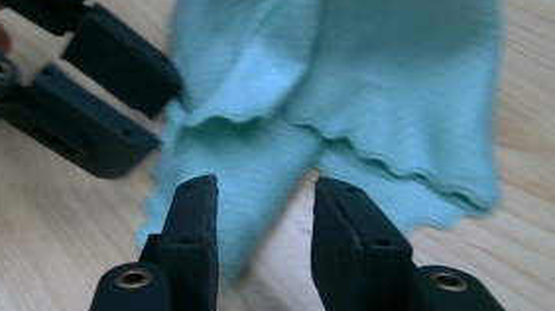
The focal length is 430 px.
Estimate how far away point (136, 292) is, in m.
0.064
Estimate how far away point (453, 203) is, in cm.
14.1
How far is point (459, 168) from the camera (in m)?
0.145
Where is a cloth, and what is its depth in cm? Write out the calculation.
Location: (335, 56)
Edge pixels: (168, 122), (491, 122)
Span in the image = 491 − 168 = 323 px
True span ≈ 11.8 cm
Depth = focal length × true span ÷ span in the image = 430 × 11.8 ÷ 323 = 15.7 cm
